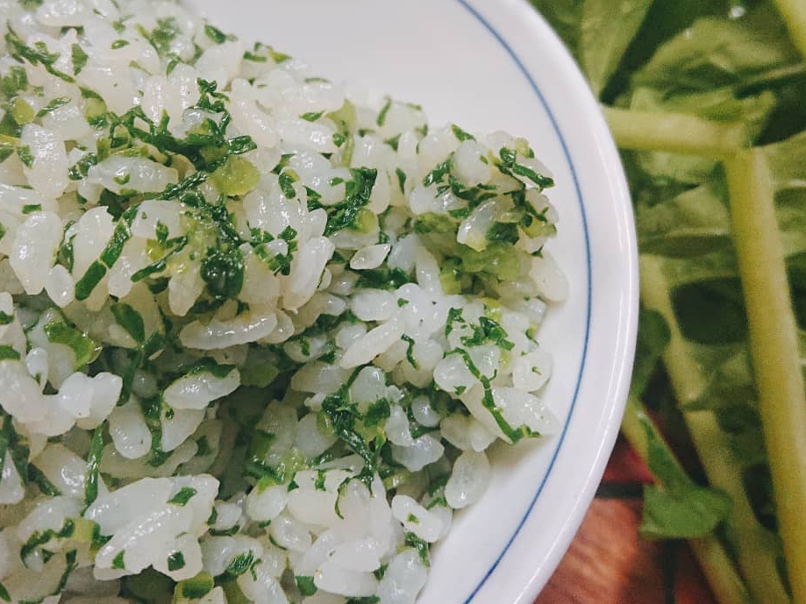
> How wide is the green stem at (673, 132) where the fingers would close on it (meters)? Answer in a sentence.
Width-wise, the green stem at (673, 132) comes in at 0.006 meters.
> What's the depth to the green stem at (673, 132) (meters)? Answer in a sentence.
The z-distance from the camera to the green stem at (673, 132) is 0.185 meters.
